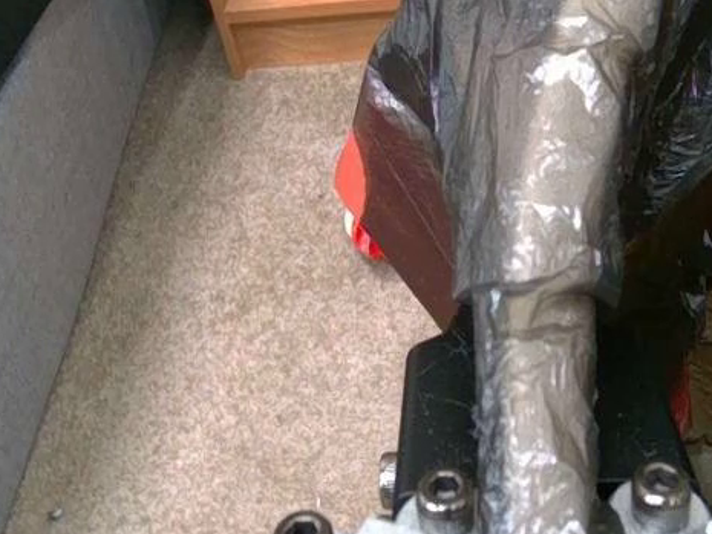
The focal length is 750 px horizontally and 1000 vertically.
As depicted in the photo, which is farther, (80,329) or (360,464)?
(80,329)

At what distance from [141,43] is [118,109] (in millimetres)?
77

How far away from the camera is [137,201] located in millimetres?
780

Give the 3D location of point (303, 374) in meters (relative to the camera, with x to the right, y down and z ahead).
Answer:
(-0.041, 0.066, 0.630)

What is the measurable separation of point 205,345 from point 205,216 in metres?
0.12

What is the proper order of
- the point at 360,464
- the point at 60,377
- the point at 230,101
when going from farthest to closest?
the point at 230,101 → the point at 60,377 → the point at 360,464

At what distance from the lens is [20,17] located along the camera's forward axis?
2.061 ft

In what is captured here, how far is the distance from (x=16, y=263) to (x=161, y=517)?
0.631 ft

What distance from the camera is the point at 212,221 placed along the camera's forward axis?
747mm

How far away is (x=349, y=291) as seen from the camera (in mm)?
667

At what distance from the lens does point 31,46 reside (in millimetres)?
652

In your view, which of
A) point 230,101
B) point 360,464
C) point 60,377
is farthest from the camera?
point 230,101

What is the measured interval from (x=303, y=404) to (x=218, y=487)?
0.263ft

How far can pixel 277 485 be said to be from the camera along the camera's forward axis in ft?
1.92

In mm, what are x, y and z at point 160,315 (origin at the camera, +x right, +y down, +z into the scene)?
(-172, 33, 697)

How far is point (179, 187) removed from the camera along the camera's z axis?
2.557 feet

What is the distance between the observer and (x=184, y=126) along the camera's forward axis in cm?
82.7

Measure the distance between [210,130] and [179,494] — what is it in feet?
1.07

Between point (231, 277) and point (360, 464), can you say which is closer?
point (360, 464)

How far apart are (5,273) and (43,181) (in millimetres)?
77

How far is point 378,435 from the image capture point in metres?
0.58

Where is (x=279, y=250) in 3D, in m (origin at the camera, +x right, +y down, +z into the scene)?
(-0.068, -0.012, 0.708)
